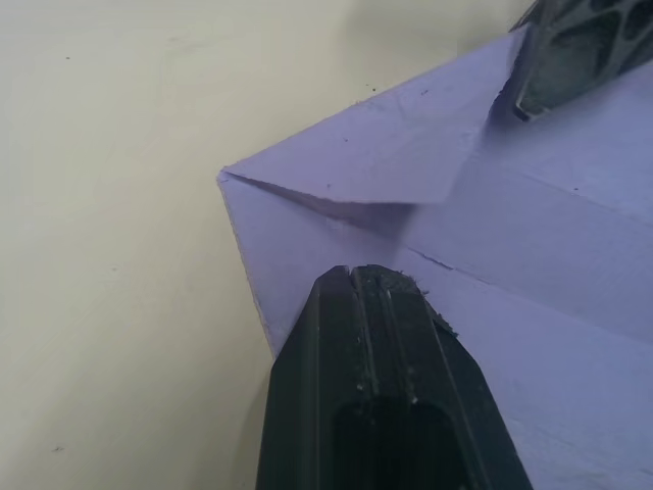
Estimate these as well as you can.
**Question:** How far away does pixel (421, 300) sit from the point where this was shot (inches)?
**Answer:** About 2.8 inches

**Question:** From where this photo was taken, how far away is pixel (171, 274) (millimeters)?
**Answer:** About 98 millimeters

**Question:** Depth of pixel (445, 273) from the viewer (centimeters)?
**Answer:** About 10.3 centimeters

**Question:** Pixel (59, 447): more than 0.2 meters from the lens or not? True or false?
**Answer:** False

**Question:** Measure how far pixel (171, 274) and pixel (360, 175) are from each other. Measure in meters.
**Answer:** About 0.053 meters

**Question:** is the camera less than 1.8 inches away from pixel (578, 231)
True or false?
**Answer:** False

